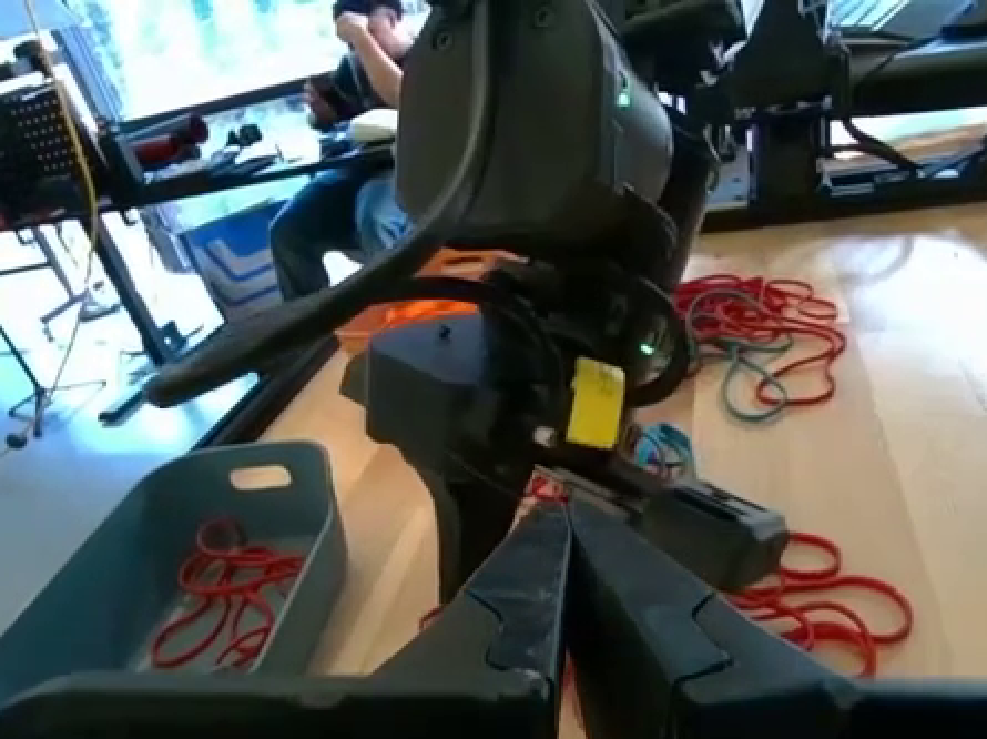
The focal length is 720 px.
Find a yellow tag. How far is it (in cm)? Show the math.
Location: (593, 431)
Endpoints: (591, 447), (601, 363)
Apparent size = sqrt((601 - 591)**2 + (447 - 363)**2) = 85 px
Physical size ~ 2.6 cm
Depth = focal length * physical size / apparent size = 720 * 2.6 / 85 = 22.0 cm
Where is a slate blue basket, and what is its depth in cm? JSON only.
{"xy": [89, 622], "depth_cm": 31.4}
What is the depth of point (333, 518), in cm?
32.4
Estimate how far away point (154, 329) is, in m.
2.75
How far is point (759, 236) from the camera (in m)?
0.60
